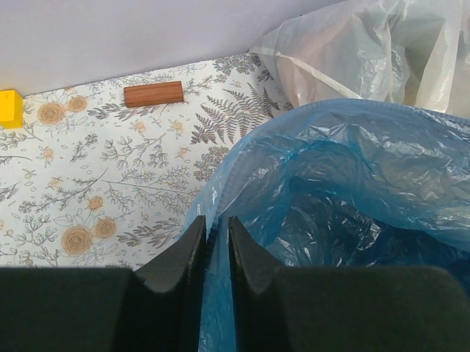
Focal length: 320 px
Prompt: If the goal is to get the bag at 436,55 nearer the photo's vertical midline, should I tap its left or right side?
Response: Right

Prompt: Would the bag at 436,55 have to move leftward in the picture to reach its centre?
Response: Yes

